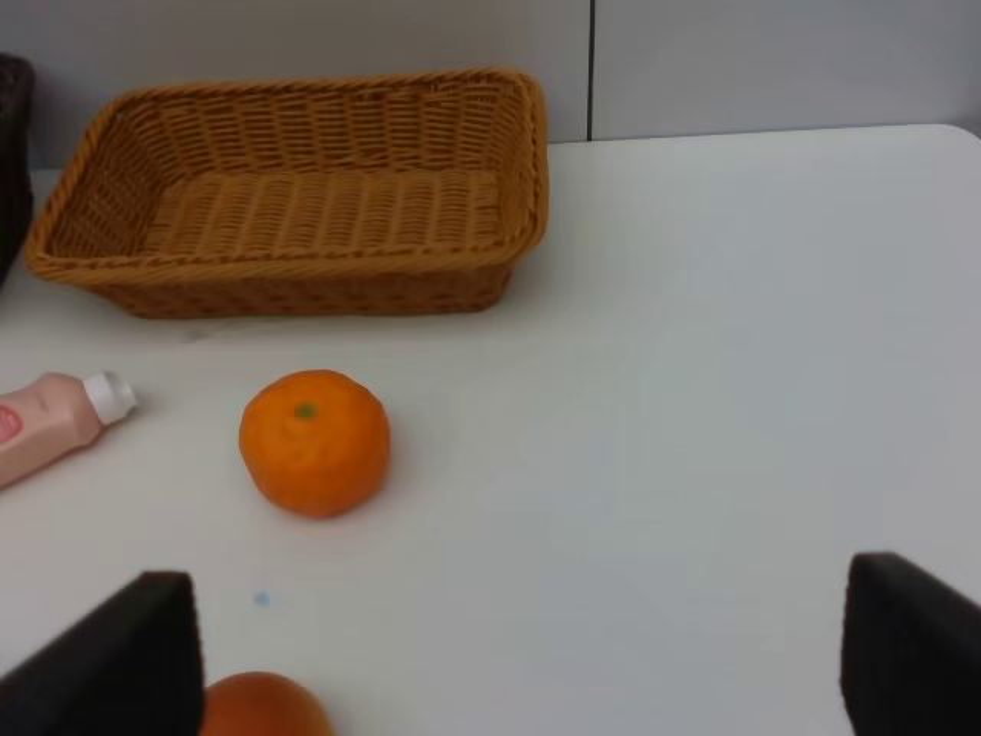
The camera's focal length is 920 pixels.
fingers to the red-orange round fruit seen at (259, 704) forward along the gripper's pointing direction: 16.8 cm
sideways offset of the pink plastic bottle seen at (40, 431) from fingertips: left 23.0 cm
distance from camera to the pink plastic bottle seen at (40, 431): 47.0 cm
pre-approach TCP alignment for the red-orange round fruit seen at (259, 704): left 8.7 cm and down 16.5 cm
